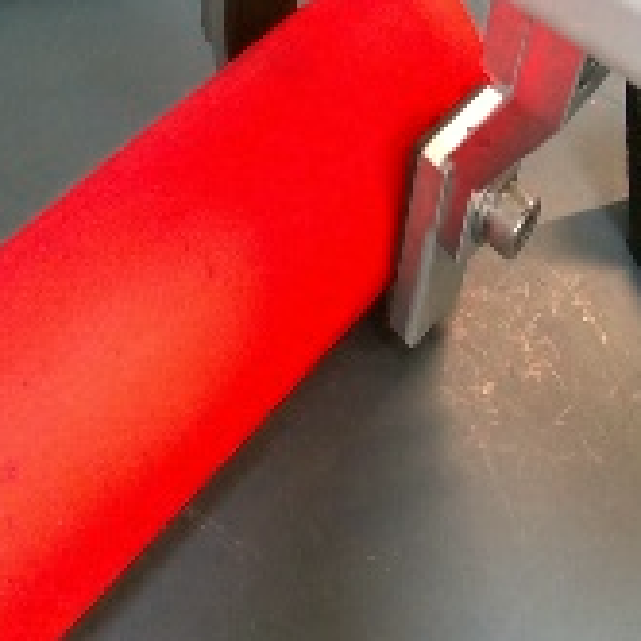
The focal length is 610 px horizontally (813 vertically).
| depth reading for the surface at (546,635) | 0.117 metres |
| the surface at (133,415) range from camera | 0.105 metres |
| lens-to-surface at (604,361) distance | 0.143 metres |
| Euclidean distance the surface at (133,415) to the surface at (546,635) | 0.084 metres |
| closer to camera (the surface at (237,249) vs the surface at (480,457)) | The surface at (237,249) |
